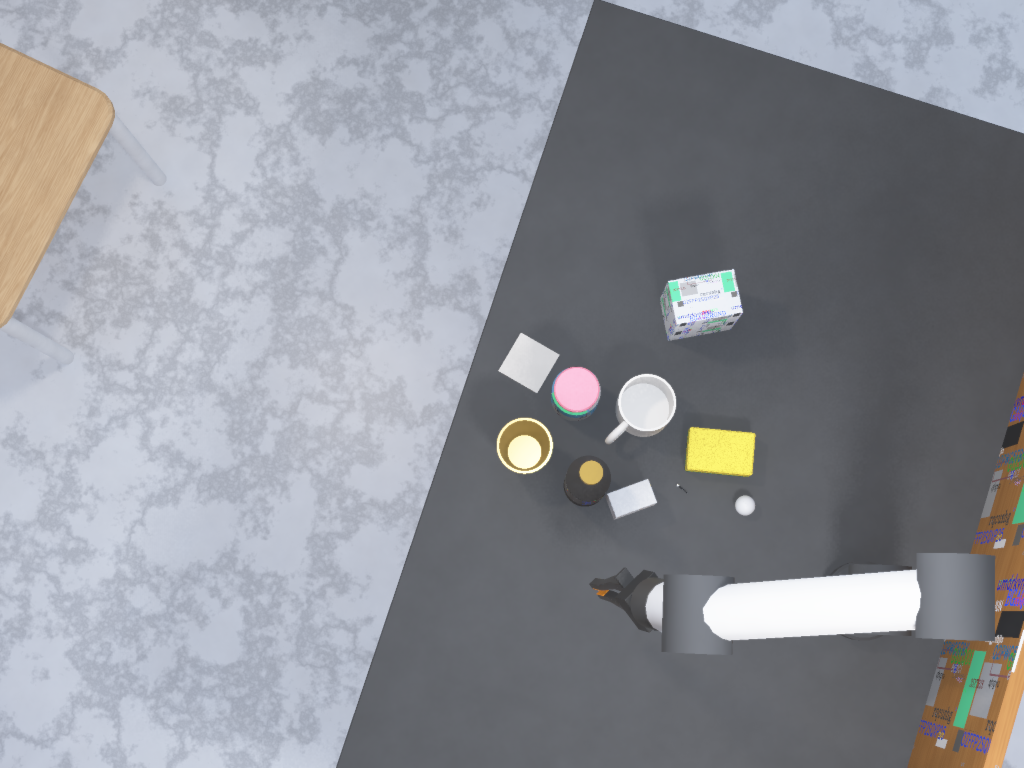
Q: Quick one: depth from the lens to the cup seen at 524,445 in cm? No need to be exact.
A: The cup seen at 524,445 has a depth from the camera of 246 centimetres.
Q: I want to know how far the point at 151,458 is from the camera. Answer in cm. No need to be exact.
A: The point at 151,458 lies at roughly 324 centimetres from the camera.
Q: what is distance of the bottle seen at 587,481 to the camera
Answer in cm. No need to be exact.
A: The distance from the camera to the bottle seen at 587,481 comes out to 222 centimetres.
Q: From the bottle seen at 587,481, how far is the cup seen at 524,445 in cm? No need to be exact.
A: The straight-line distance between the bottle seen at 587,481 and the cup seen at 524,445 is 25 centimetres.
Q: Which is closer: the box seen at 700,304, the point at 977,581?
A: Weighing the box seen at 700,304 against the point at 977,581 for camera distance, the nearer is the point at 977,581.
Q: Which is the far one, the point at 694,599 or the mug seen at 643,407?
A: In this photo, of the point at 694,599 and the mug seen at 643,407, the more distant one is the mug seen at 643,407.
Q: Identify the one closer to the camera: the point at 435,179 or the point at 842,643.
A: Looking at the point at 435,179 and the point at 842,643, the camera sits closer to the point at 842,643.
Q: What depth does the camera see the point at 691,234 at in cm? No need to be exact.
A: Seen from the camera, the point at 691,234 lies at a depth of 250 centimetres.
